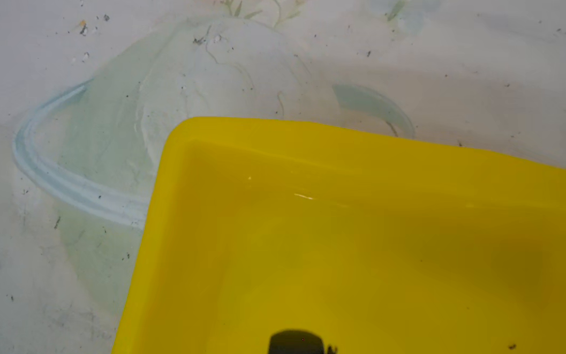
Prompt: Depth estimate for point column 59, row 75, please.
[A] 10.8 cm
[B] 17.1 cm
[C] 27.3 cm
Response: C

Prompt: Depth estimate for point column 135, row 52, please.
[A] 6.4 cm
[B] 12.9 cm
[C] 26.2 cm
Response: C

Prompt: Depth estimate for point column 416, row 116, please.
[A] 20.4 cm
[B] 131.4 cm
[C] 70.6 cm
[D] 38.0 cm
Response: A

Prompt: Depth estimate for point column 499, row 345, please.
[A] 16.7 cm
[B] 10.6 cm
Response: A

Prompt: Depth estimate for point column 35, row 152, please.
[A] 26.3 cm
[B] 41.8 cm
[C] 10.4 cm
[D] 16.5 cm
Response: A

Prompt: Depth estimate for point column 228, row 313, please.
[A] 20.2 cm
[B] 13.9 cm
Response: A

